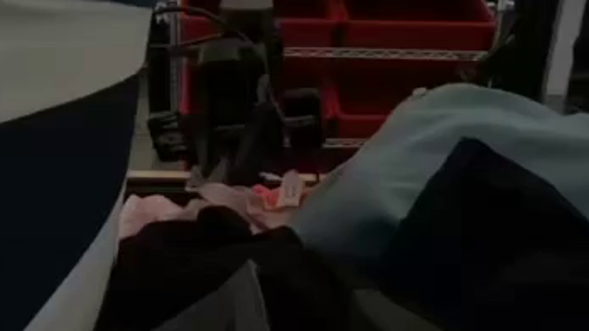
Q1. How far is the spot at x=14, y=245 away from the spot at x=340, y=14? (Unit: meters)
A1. 2.039 meters

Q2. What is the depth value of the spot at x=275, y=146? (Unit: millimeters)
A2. 561 millimeters

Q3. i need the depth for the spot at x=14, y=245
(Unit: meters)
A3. 0.143 meters

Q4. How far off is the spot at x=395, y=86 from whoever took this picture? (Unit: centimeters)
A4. 236.3 centimeters

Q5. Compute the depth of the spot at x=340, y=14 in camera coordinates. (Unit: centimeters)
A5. 208.6 centimeters

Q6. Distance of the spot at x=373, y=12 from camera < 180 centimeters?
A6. Nope

